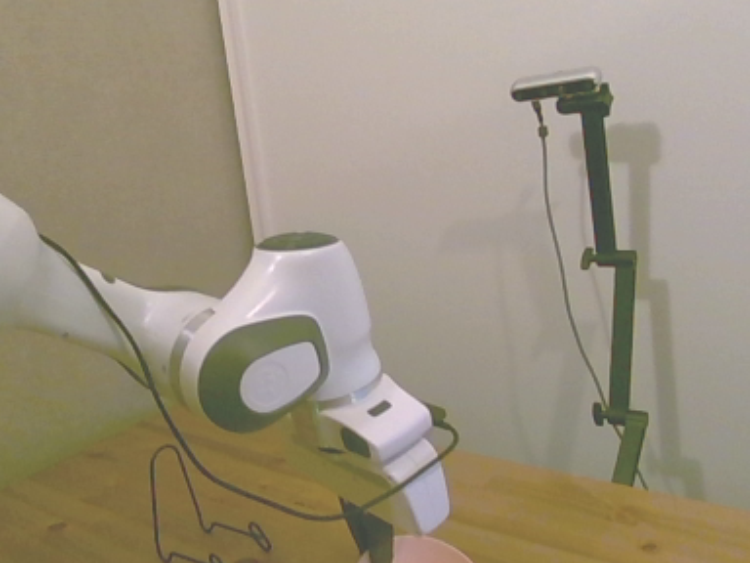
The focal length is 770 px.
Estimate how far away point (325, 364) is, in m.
0.596
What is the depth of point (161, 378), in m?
0.609
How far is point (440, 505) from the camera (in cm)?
63.0
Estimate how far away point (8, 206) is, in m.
0.463
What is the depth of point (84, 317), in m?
0.601
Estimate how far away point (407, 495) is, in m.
0.611
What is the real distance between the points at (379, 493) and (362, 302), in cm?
16.5
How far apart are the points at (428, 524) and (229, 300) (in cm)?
24.5
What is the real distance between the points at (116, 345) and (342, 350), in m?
0.186
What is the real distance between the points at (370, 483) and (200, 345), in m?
0.205
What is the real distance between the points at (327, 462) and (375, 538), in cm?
8.7
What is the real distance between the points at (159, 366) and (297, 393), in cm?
11.5
